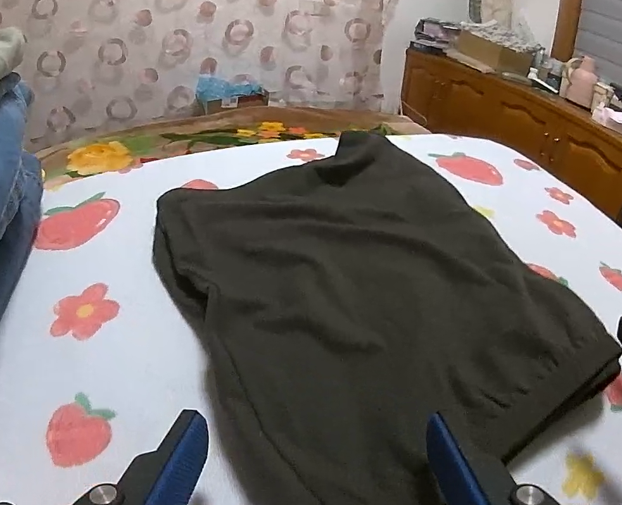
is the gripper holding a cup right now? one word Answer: No
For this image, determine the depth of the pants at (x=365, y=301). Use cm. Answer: About 18.8 cm.
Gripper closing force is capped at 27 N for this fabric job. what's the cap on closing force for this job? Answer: The closing force is capped at 27 N.
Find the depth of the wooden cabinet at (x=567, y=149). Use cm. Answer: About 118.2 cm.
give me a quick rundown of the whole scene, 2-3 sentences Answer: A dark garment is spread out on a white sheet printed with strawberries and flowers, with two gripper fingers at the bottom edge of the view. Someone in blue jeans is partly visible on the left. Behind the bed there's a curtain with a circle pattern, and a brown wooden cabinet with assorted items on top stands at the right.
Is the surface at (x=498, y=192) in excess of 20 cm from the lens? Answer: Yes.
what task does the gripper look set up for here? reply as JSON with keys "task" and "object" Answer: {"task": "folding or straightening clothing", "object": "dark garment"}
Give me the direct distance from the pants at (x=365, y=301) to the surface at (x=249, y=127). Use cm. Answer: About 117.2 cm.
